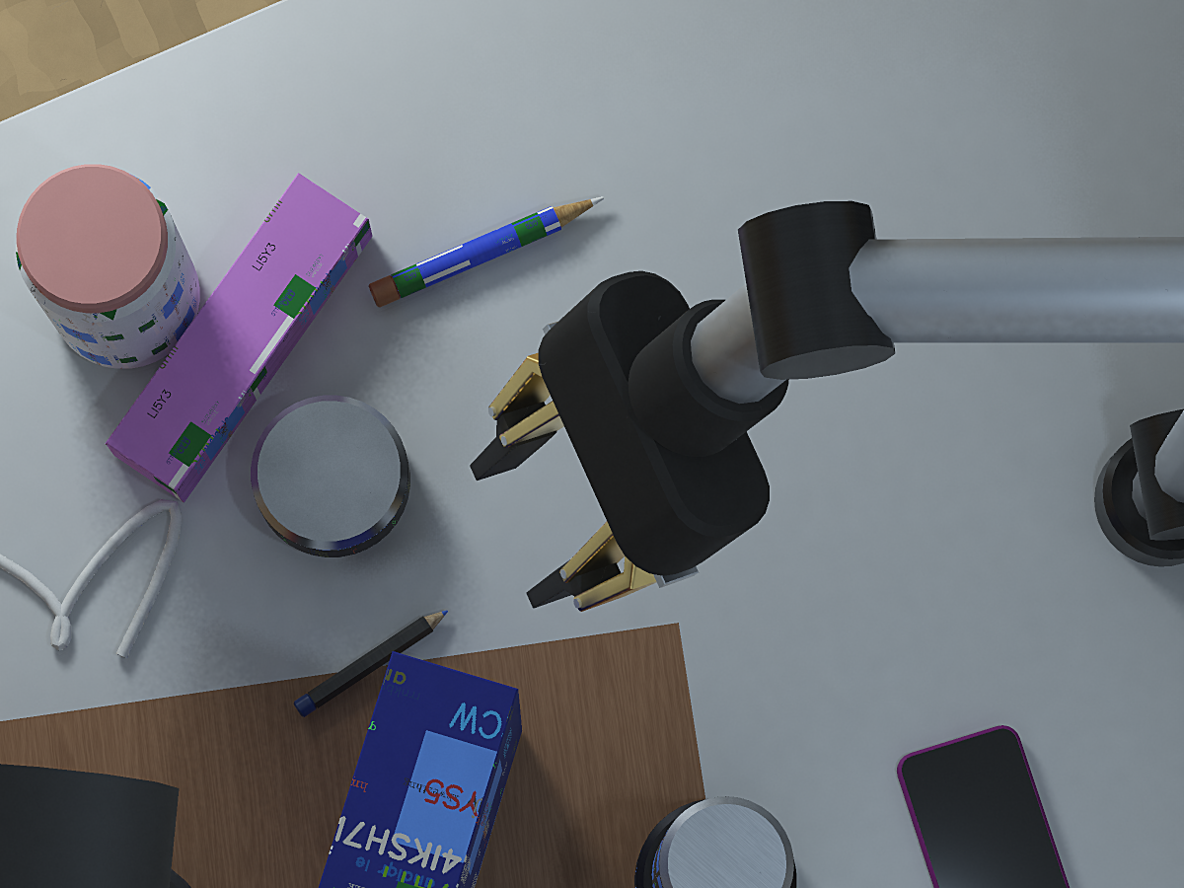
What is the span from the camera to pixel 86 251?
161.3 centimetres

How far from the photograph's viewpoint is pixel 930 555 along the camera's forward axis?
1731 mm

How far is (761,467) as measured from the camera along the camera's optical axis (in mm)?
1380

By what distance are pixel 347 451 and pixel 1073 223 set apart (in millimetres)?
425

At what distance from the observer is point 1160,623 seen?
1.726m

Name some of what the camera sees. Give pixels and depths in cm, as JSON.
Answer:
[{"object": "jar", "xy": [107, 265], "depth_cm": 161.2}]

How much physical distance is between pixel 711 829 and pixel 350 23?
20.68 inches

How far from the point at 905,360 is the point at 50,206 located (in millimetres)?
476

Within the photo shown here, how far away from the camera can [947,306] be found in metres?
1.242

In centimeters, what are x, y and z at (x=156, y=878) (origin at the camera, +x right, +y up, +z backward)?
(-14.3, -14.3, -103.8)

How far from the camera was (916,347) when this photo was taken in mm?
1753

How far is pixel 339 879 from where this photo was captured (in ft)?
4.884

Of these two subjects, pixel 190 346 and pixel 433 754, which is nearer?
pixel 433 754

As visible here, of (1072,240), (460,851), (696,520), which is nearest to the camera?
(1072,240)

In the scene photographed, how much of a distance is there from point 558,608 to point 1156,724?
33.1 cm

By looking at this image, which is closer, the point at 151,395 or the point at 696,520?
the point at 696,520

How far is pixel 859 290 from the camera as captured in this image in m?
1.250

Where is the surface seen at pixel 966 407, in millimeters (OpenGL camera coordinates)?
(207, 20, -1747)
